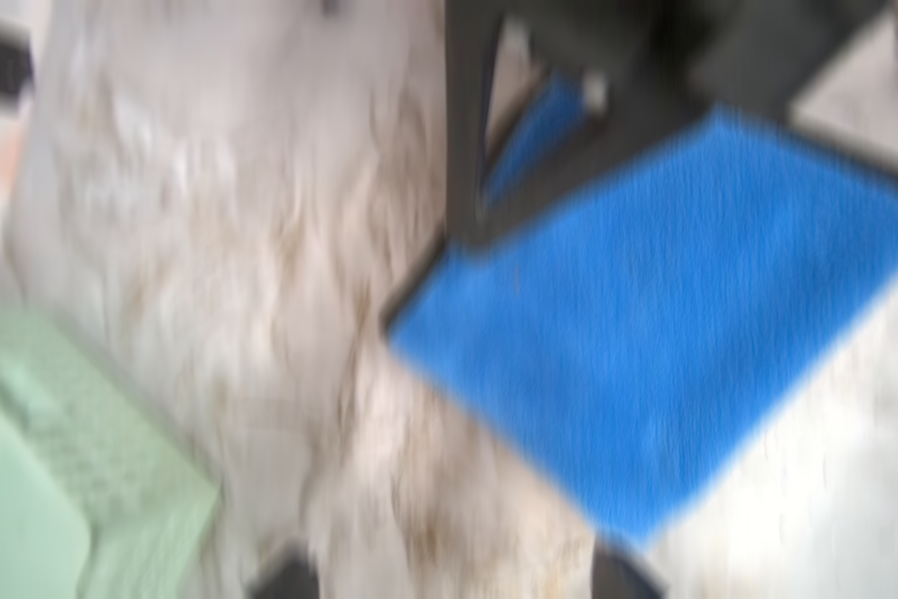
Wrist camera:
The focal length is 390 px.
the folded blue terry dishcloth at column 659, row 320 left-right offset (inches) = right: 3.2
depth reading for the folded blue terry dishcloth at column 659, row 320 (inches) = 6.1
